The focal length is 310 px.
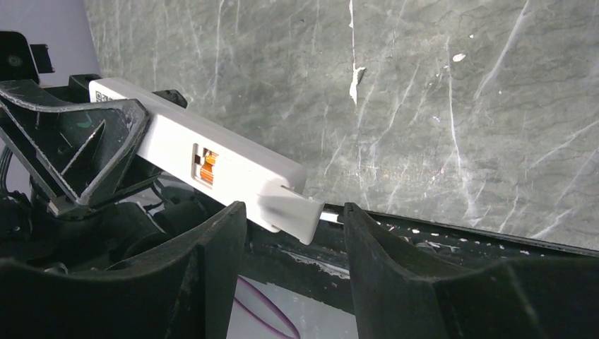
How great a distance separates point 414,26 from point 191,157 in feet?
0.626

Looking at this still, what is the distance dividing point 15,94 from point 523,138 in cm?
34.1

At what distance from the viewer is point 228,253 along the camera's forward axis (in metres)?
0.111

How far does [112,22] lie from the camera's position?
48.2 cm

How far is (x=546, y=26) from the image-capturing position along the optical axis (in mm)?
191

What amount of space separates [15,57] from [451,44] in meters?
0.325

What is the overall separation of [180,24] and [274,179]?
34.1 centimetres

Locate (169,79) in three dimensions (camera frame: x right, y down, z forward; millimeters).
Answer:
(-192, -126, 434)

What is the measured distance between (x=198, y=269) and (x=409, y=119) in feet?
0.719

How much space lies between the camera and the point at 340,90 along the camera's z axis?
0.285 m

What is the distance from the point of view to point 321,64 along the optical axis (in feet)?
0.948

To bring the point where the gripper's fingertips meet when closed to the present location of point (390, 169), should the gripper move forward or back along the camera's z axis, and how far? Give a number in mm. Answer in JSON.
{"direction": "forward", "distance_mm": 127}

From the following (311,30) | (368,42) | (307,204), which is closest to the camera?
(307,204)

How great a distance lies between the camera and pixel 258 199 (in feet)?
0.514

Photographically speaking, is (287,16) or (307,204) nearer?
(307,204)

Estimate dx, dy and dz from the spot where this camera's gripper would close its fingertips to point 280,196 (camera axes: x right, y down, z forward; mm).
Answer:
(-6, -5, 1)

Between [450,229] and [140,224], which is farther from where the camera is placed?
[140,224]

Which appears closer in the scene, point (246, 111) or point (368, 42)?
point (368, 42)

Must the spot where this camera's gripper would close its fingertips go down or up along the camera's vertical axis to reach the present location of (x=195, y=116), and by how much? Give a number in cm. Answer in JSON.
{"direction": "up", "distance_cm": 4.9}

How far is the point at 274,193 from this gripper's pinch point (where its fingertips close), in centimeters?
1.1

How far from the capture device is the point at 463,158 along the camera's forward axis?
23.8 centimetres

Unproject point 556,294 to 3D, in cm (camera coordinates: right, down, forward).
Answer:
(2.5, 1.3, 3.1)

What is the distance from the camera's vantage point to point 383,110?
10.45 inches

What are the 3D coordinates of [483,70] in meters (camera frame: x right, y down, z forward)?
(0.127, -0.069, 0.216)

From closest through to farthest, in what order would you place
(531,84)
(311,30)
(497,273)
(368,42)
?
(497,273)
(531,84)
(368,42)
(311,30)

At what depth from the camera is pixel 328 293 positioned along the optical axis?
13.88 inches

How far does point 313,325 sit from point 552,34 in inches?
14.61
